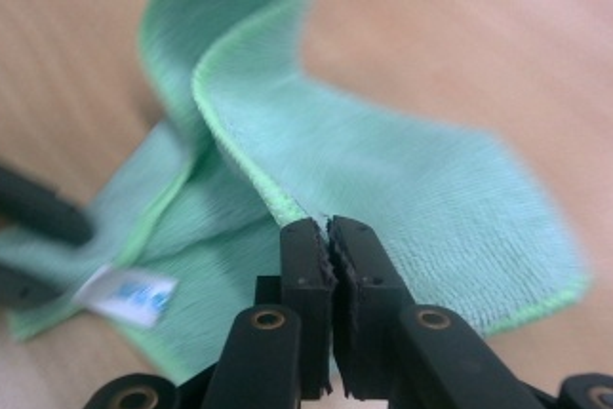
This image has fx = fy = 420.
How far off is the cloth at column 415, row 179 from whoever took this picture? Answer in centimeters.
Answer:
17.7 centimeters.
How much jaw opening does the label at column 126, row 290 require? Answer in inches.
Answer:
0.9 inches.
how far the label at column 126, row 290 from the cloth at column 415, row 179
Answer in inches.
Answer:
5.1 inches.
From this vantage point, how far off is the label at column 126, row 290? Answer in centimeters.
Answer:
16.7 centimeters.
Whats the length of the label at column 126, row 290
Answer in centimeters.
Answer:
3.3 centimeters.
